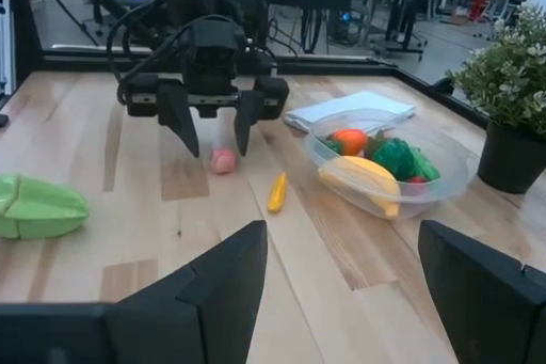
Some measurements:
Question: Which way is the yellow banana at column 363, row 179 from the gripper, left or right? Tell me briefly.
Answer: Right, no doubt.

Question: How far ahead of the fingertips, along the approach axis, is the yellow banana at column 363, row 179? (in cm) Tell me briefly.
Answer: Roughly 21.6 centimetres.

